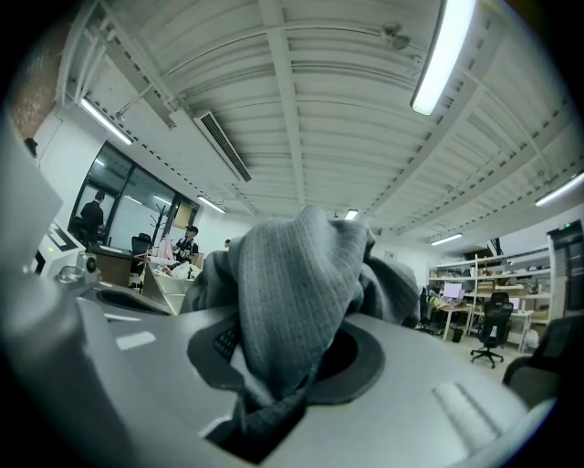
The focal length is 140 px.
Comparing pixel column 286, row 143 with the grey cloth at column 293, row 283, the object at greater depth is pixel column 286, row 143.
Along the camera's viewing axis, pixel column 268, row 288 is 7.1 cm out.
distance from the grey cloth at column 293, row 283 to pixel column 245, row 300 is roughly 2.8 cm
The distance between the lens and pixel column 248, row 112 is 147.6 cm.
Relative to the camera, pixel column 389, row 307 sits at a depth of 7.9 cm.
Looking through the camera, pixel column 260, row 339 is about 6.5 cm away.
